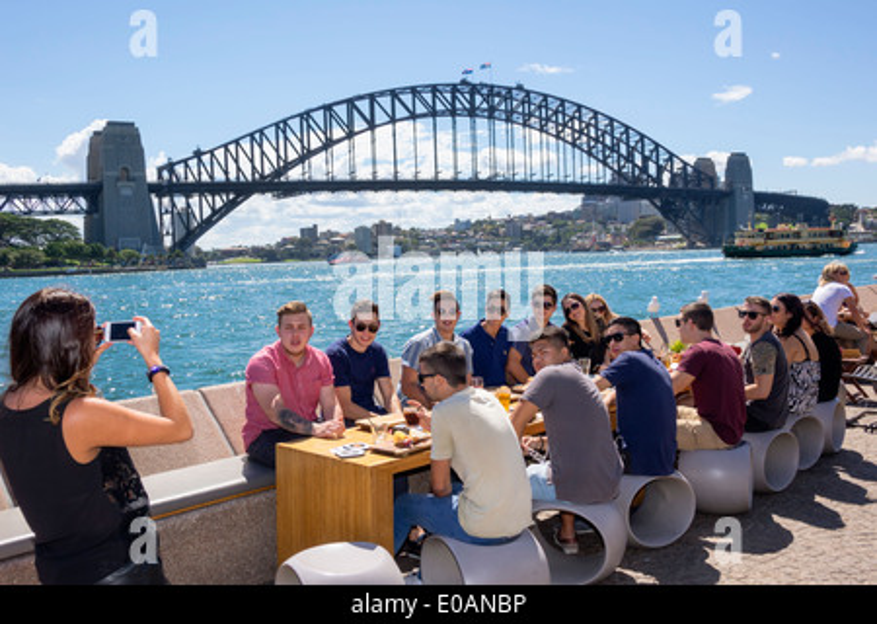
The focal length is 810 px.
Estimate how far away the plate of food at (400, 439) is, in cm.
298.6
